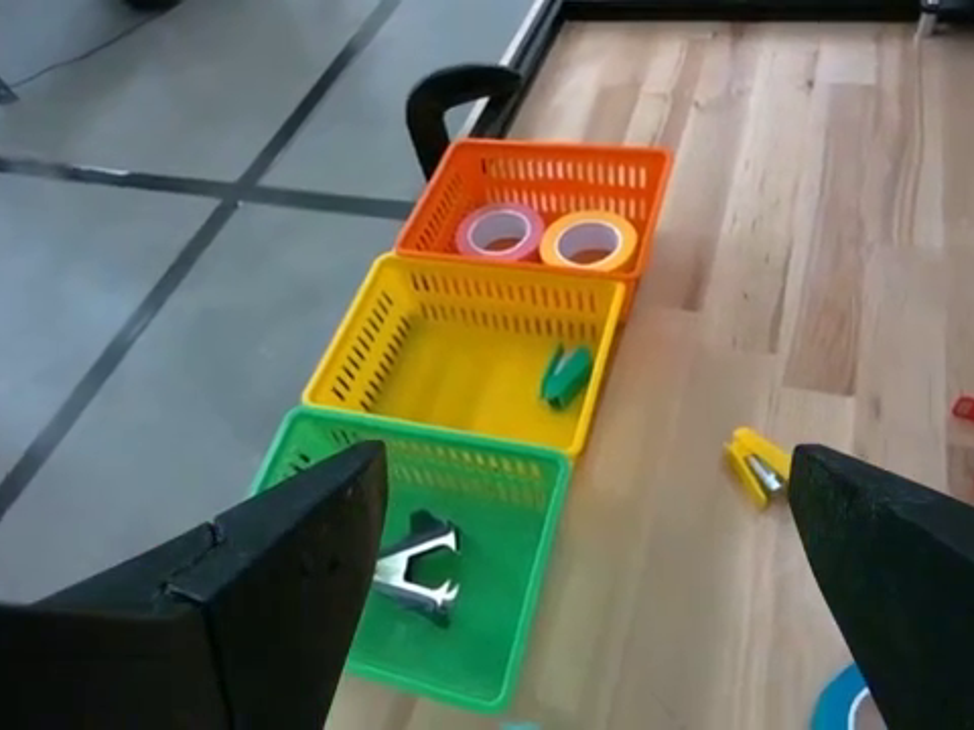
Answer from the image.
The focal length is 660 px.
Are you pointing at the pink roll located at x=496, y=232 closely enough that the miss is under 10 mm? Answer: no
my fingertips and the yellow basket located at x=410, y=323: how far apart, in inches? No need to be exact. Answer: 13
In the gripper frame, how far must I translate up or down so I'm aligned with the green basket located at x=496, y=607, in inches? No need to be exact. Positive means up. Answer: -6
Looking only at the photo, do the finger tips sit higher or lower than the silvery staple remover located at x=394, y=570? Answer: higher
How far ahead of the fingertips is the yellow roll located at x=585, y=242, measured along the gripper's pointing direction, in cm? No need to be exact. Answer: 34
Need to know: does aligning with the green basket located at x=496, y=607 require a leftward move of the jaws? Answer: yes
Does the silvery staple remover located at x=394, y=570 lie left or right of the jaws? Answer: left
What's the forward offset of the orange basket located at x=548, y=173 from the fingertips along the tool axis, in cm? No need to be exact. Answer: 37
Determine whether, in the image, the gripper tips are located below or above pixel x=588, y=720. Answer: above
